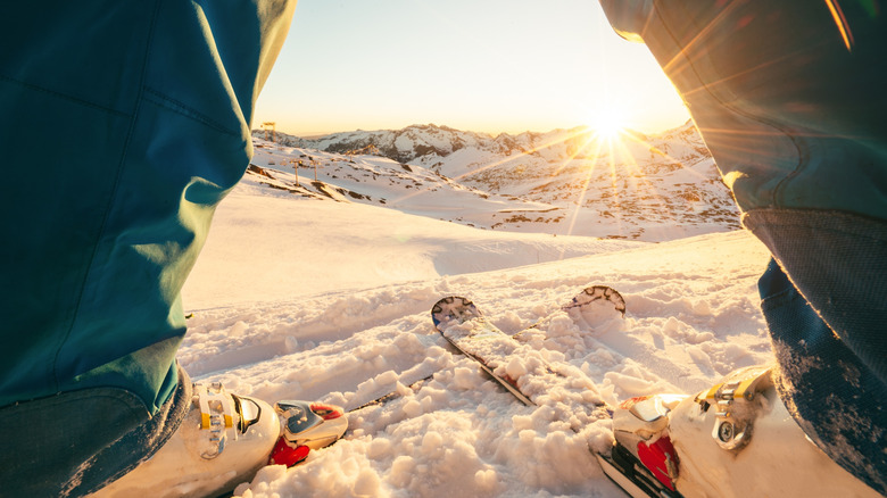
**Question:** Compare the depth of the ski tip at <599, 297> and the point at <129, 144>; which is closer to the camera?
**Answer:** The point at <129, 144>.

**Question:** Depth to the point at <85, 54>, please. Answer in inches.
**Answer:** Approx. 14.4 inches.

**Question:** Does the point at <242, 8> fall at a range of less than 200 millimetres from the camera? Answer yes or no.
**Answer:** No.

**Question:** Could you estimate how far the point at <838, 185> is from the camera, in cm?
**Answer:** Approx. 34.3 centimetres.

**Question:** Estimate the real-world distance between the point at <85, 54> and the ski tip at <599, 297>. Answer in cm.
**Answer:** Approx. 91.1 centimetres.

